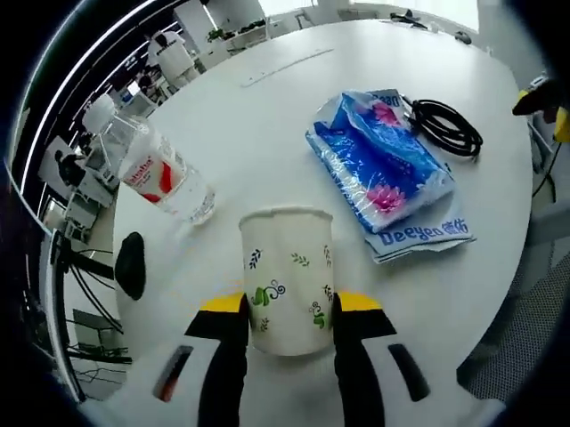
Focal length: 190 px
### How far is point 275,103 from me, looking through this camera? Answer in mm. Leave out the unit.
281

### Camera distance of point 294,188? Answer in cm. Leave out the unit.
18.9

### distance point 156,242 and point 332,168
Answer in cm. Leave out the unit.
24.8

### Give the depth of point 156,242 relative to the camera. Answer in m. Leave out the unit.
0.214

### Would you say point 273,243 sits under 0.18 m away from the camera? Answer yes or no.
Yes.

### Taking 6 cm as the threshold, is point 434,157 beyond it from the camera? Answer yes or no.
Yes.

